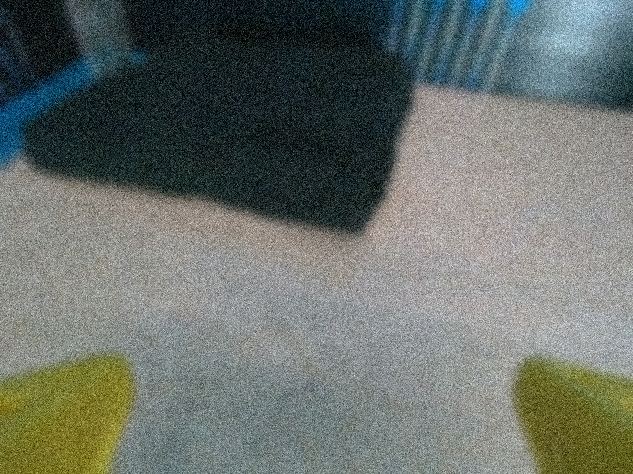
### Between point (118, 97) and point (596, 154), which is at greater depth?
Point (596, 154)

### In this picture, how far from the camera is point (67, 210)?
9.7 inches

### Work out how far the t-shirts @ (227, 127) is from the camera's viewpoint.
9.6 inches

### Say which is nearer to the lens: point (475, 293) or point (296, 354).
Point (296, 354)

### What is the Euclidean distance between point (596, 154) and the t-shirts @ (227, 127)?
12.5 inches

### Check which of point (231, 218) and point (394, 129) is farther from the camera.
Point (394, 129)

